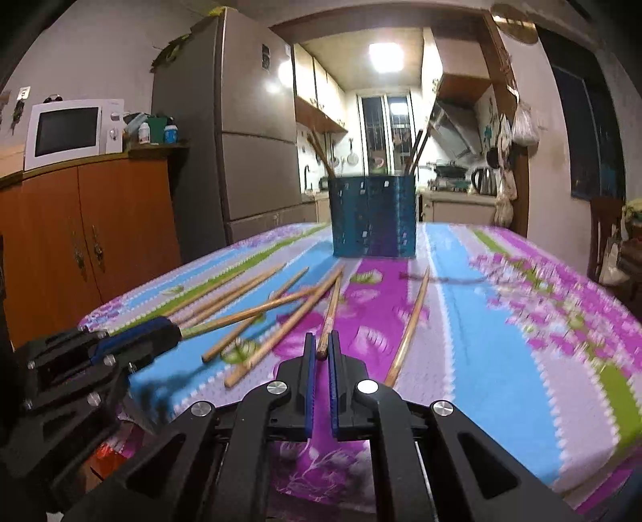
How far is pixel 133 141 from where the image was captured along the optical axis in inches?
24.96

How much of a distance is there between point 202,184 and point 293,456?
1006 mm

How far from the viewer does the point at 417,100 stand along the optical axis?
8.682 feet

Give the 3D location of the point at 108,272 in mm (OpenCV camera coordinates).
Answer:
(-728, -6, 619)

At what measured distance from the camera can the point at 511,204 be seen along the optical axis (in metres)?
1.08

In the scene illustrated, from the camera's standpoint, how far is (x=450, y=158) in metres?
2.64

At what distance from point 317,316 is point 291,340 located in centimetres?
4.5

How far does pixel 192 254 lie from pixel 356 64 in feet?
8.79

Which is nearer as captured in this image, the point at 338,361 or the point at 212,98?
the point at 338,361

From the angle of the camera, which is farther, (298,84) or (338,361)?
(298,84)

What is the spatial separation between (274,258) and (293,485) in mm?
395

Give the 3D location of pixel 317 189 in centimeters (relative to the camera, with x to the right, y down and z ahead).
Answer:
(-2.7, -107.5, 303.1)

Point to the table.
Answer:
[502, 321]

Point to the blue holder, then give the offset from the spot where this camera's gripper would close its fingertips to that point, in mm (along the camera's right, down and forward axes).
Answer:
(373, 217), offset (84, -125, 249)

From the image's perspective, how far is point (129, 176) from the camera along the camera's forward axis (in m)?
0.65

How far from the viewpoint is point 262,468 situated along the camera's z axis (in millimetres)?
48

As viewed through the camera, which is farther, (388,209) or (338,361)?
(388,209)

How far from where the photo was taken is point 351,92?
2873mm

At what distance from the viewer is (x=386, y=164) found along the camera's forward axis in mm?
3227
